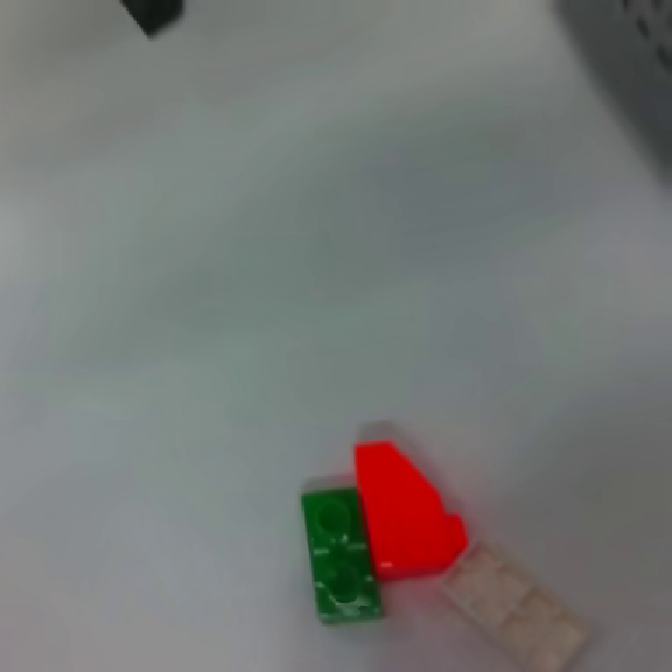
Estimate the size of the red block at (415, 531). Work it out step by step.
True size ≈ 3.0 cm
Endpoints: (400, 453), (424, 574)
Size in the image = sqrt((424 - 400)^2 + (574 - 453)^2) = 123 px
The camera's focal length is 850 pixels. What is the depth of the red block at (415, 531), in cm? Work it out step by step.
Distance from the camera = focal length * true size / size in the image = 850 * 3.0 / 123 = 20.7 cm
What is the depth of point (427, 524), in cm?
20.9
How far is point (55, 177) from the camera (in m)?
0.288
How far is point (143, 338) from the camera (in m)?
0.259
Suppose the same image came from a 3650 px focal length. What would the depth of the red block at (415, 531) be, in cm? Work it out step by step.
Distance from the camera = focal length * true size / size in the image = 3650 * 3.0 / 123 = 89.0 cm
